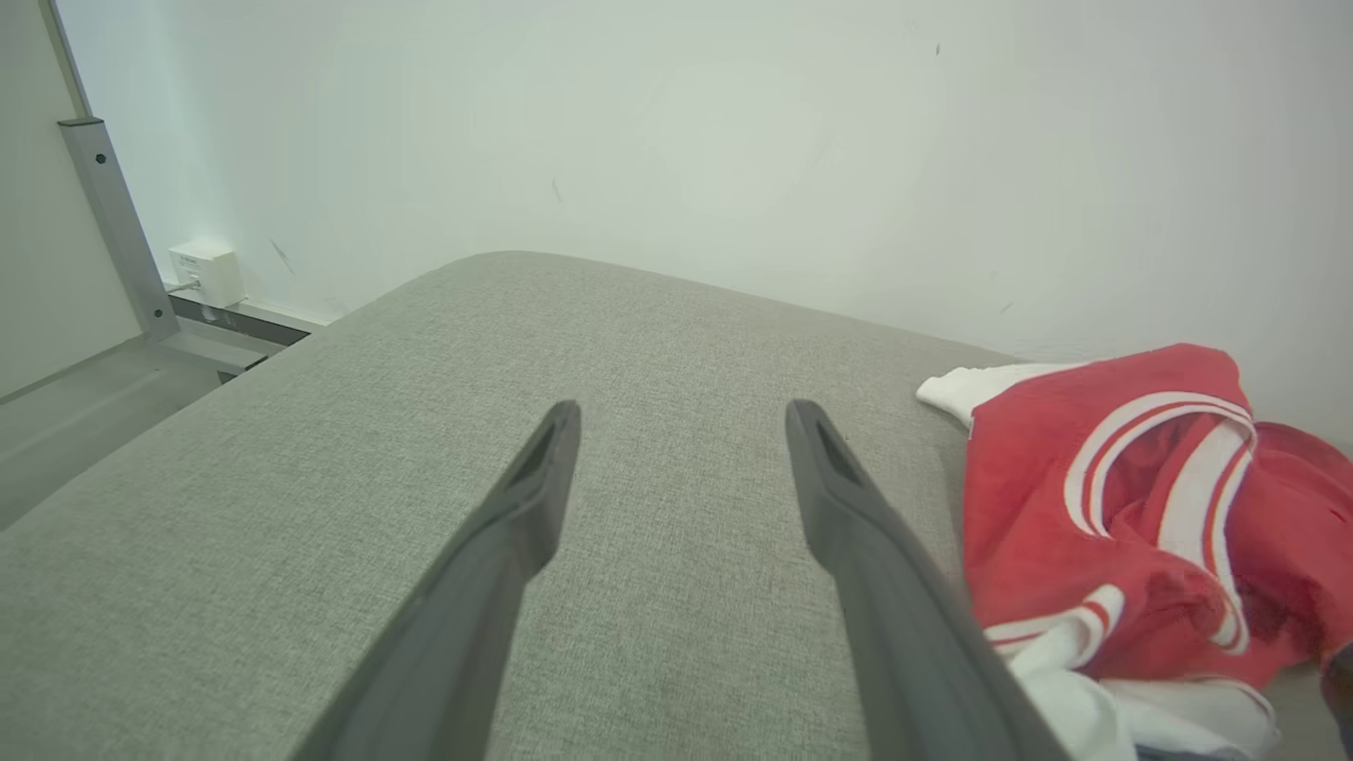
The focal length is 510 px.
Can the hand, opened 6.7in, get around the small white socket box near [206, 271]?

Yes.

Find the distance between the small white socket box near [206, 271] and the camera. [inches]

30.6in.

